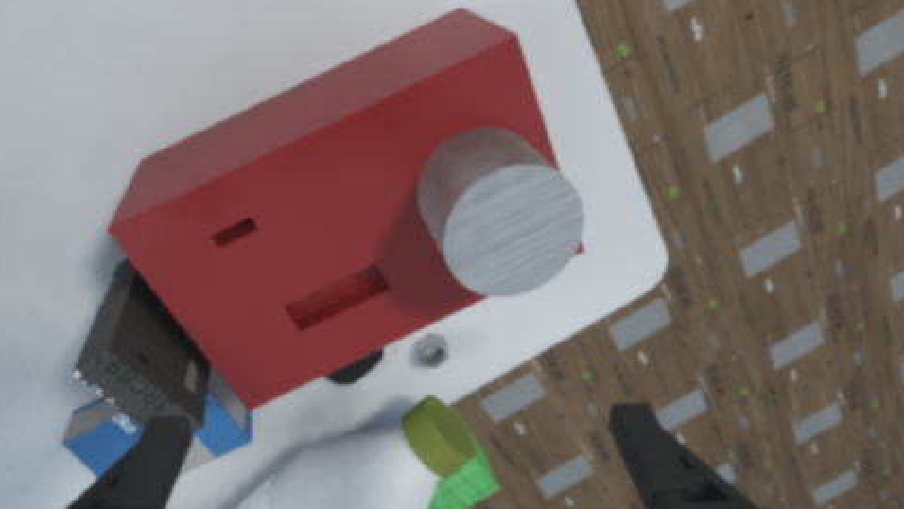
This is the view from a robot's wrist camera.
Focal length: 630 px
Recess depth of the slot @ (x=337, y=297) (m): 0.007 m
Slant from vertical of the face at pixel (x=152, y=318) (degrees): 0 degrees
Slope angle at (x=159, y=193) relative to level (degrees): 90 degrees
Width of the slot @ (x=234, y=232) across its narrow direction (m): 0.004 m
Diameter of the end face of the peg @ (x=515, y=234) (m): 0.037 m
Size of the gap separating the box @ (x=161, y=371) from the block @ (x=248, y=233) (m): 0.010 m
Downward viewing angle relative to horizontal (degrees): 57 degrees
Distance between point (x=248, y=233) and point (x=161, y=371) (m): 0.052 m
